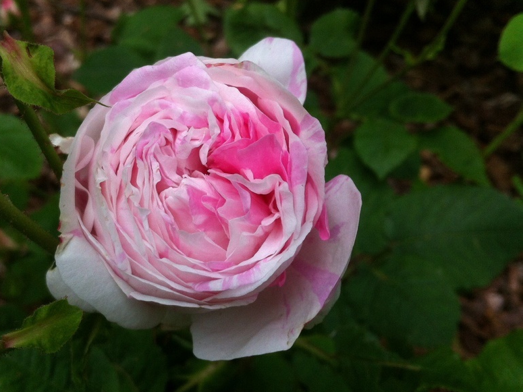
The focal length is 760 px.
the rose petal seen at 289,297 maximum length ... 4.4cm
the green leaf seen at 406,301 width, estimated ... 3.7cm
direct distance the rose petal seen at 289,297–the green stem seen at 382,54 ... 13.8cm
